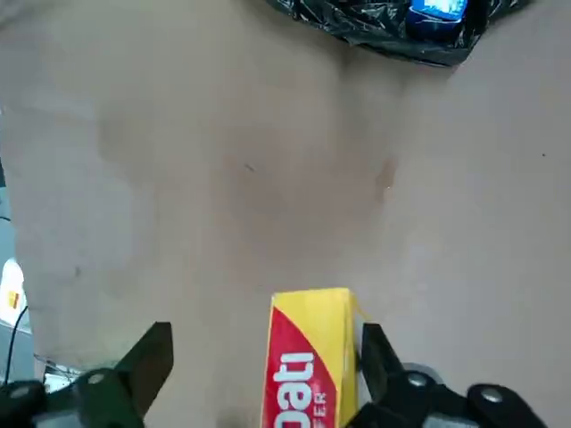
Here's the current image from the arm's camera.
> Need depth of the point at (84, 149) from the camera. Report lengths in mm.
613
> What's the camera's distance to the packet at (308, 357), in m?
0.133
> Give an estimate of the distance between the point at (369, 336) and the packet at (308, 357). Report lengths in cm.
2.5
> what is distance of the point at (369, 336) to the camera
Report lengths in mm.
129
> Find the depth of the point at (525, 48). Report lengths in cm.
40.5
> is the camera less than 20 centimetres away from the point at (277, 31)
No.
